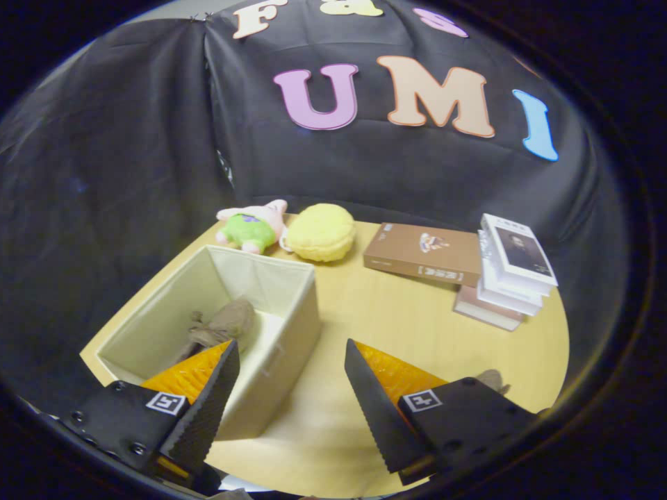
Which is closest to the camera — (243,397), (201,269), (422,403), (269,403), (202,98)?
(422,403)

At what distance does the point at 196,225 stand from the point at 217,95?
666 mm

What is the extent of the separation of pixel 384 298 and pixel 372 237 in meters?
0.223

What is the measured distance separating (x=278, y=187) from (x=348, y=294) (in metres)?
0.655

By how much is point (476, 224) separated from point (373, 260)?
19.54 inches

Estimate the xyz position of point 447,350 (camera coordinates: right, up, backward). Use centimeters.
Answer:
(22.0, -20.4, -34.4)

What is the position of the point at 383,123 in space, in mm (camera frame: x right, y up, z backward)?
(181, 469, -621)

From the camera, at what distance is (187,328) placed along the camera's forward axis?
0.306 m

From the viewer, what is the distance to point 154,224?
58.2cm

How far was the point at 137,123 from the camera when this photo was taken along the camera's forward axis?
405 mm

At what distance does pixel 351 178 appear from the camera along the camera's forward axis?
2.590 feet

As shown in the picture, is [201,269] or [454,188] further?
[454,188]

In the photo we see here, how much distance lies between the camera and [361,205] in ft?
2.771

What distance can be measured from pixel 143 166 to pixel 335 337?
2.585 ft

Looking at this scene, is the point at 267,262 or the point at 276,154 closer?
the point at 267,262

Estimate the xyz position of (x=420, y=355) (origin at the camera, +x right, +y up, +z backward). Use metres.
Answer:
(0.163, -0.208, -0.344)

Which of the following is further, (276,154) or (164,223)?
(276,154)

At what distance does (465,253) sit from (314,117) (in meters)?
0.688

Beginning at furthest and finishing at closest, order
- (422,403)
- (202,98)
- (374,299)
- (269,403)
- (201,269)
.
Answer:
(202,98) → (374,299) → (201,269) → (269,403) → (422,403)

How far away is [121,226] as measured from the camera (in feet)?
1.495

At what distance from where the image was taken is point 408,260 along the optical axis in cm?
47.1

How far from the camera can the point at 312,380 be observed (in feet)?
1.035

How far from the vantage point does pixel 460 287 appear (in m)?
0.427
